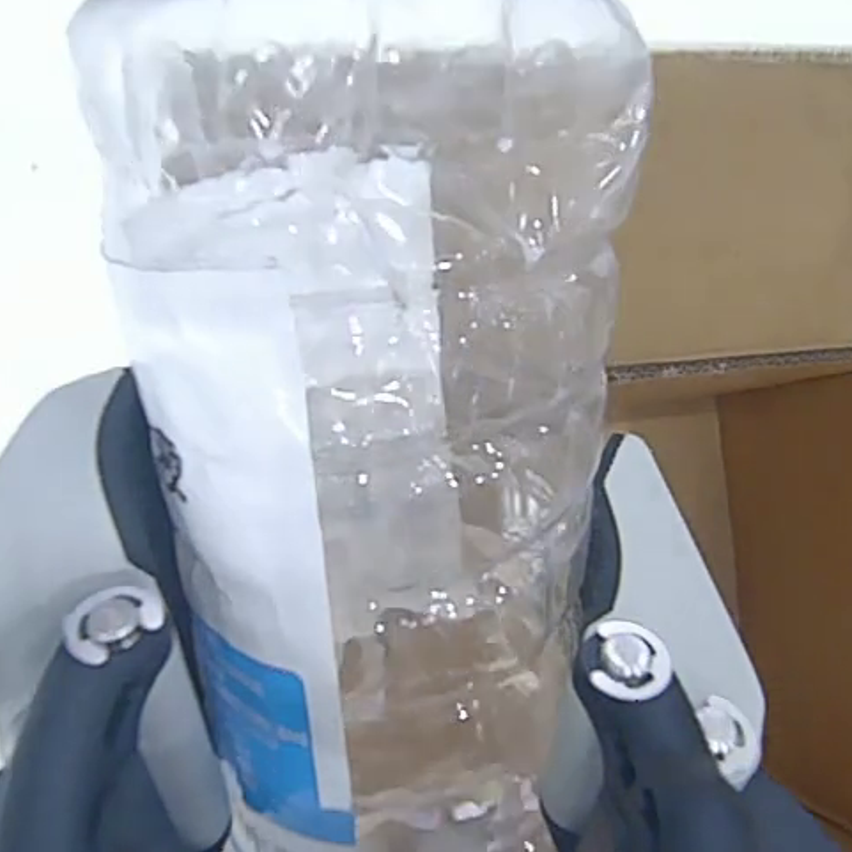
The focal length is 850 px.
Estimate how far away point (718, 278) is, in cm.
27.9
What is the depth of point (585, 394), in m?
0.099
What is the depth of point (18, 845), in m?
0.071
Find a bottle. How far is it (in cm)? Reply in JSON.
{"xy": [365, 103], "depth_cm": 7.5}
